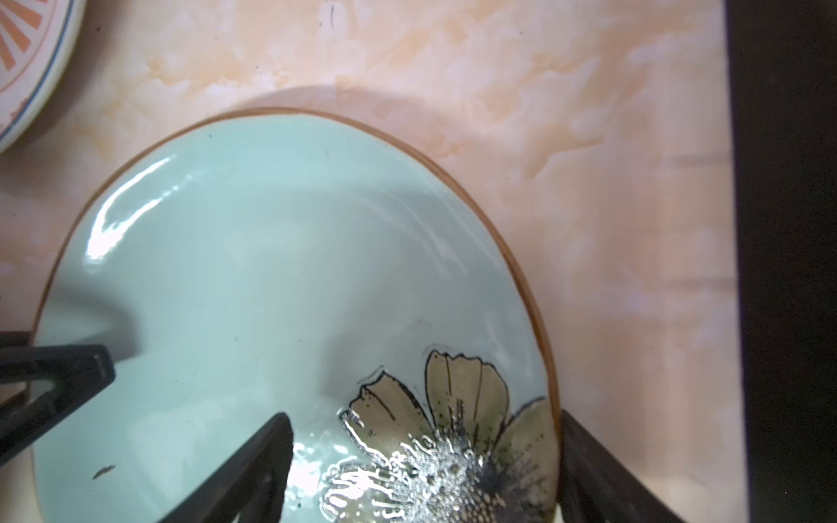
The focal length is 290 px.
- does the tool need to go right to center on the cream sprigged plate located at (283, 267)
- no
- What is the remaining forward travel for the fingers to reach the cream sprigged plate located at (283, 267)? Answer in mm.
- 39 mm
